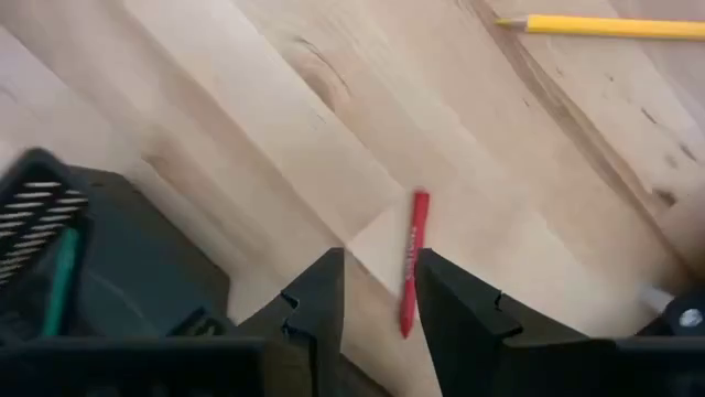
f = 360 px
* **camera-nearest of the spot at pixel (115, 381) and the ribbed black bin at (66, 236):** spot at pixel (115, 381)
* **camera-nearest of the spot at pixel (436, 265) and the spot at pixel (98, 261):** spot at pixel (436, 265)
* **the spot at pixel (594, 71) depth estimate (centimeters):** 18.4
